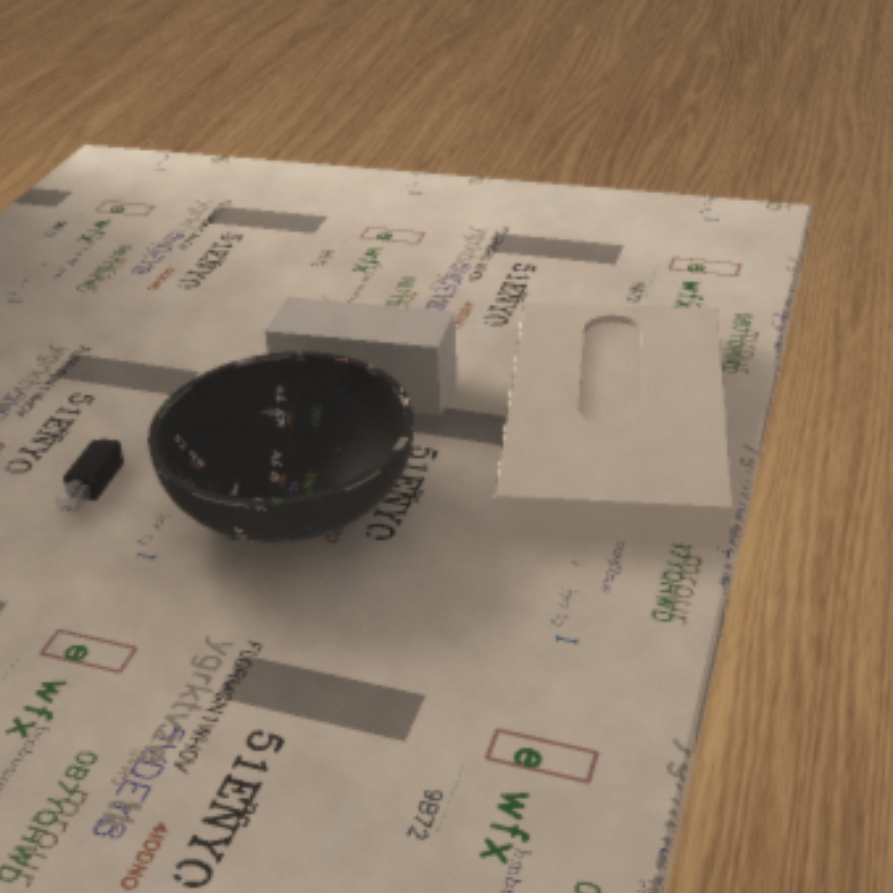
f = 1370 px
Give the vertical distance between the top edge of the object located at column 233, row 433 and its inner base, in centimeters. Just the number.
4.8
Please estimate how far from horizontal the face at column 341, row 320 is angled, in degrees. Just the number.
0
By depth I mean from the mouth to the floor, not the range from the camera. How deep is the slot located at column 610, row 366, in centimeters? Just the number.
0.5
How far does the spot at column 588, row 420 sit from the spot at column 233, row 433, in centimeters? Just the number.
18.4
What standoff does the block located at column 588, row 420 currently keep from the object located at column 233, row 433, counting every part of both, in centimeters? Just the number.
4.3
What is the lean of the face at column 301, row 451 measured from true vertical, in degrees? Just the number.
60
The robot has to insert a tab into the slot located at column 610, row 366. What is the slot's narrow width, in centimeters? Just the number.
3.1
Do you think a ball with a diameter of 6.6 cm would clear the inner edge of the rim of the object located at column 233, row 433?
yes
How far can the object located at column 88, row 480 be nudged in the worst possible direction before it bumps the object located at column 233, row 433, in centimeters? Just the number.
4.2
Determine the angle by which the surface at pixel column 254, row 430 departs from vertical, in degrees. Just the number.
48
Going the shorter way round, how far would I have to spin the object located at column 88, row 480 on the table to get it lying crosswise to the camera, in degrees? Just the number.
75
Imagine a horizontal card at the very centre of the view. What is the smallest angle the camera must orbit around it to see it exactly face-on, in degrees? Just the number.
54
